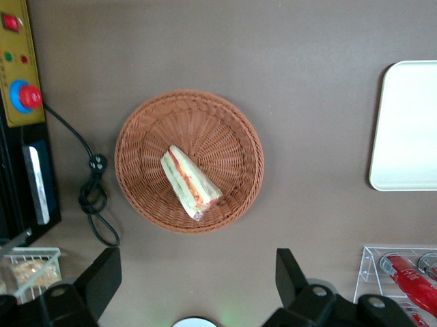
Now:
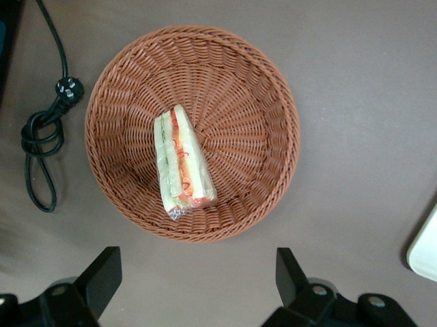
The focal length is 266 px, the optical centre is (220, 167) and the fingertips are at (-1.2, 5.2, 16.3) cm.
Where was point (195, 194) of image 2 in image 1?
[204, 200]
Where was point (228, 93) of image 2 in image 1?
[200, 124]
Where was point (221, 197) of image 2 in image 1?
[225, 192]
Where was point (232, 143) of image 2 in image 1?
[217, 155]
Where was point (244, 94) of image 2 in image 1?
[211, 120]
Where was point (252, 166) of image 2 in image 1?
[237, 164]
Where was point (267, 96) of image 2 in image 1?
[226, 116]
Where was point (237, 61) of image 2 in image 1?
[197, 103]
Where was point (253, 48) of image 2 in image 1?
[203, 93]
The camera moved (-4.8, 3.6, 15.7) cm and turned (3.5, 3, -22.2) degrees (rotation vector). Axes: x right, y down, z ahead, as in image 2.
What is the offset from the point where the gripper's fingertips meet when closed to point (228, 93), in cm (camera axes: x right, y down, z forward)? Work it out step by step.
Same point in image 1: (200, 124)
Lens distortion: small
With the camera's turn undone = (200, 124) rotated by (-3.5, -3, 22.2) degrees = (201, 133)
Disparity in y = 133 - 93 = 40 px
Pixels from centre = 133 - 167 = -34 px
Depth = (focal length * move down - pixels from centre * move ahead) / disparity = (266 * 3.6 - (-34) * 15.7) / 40 = (957.6 - (-533.8)) / 40 = 1491.4 / 40 = 37.3 cm
Right of the camera = (x - centre x) * depth / focal length = (228 - 220) * 37.3 / 266 = 1.1 cm
Down from the camera = (y - centre y) * depth / focal length = (93 - 167) * 37.3 / 266 = -10.4 cm
From the fingertips = (right, down, depth) - fingertips = (1.1, -10.4, 37.3) - (-1.2, 5.2, 16.3) = (2.3, -15.6, 21.0) cm
Is that point where the fingertips would close? no
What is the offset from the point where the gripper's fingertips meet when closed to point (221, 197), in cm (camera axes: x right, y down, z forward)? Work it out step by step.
Same point in image 1: (225, 192)
Lens distortion: small
With the camera's turn undone = (225, 192) rotated by (-3.5, -3, 22.2) degrees = (198, 206)
Disparity in x = 198 - 221 = -23 px
Pixels from centre = 198 - 220 = -22 px
Depth = (focal length * move right - pixels from centre * move ahead) / disparity = (266 * (-4.8) - (-22) * 15.7) / (-23) = (-1276.8 - (-345.4)) / (-23) = -931.4 / (-23) = 40.5 cm
Right of the camera = (x - centre x) * depth / focal length = (221 - 220) * 40.5 / 266 = 0.2 cm
Down from the camera = (y - centre y) * depth / focal length = (197 - 167) * 40.5 / 266 = 4.6 cm
From the fingertips = (right, down, depth) - fingertips = (0.2, 4.6, 40.5) - (-1.2, 5.2, 16.3) = (1.4, -0.6, 24.2) cm
Is that point where the fingertips would close? no
